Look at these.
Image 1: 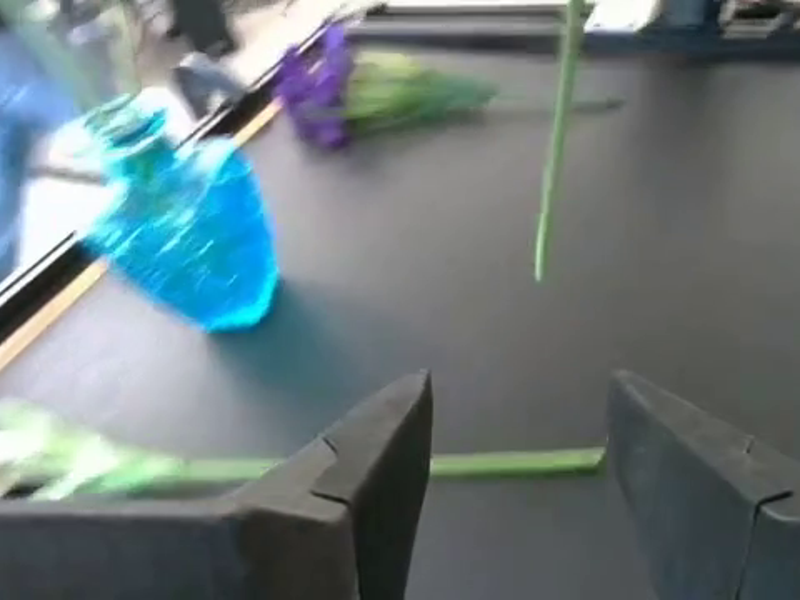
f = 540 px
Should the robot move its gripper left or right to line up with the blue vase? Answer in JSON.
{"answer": "left"}

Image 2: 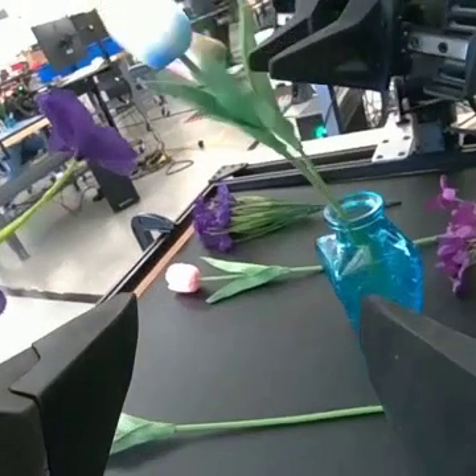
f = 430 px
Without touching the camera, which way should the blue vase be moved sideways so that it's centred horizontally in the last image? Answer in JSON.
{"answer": "left"}

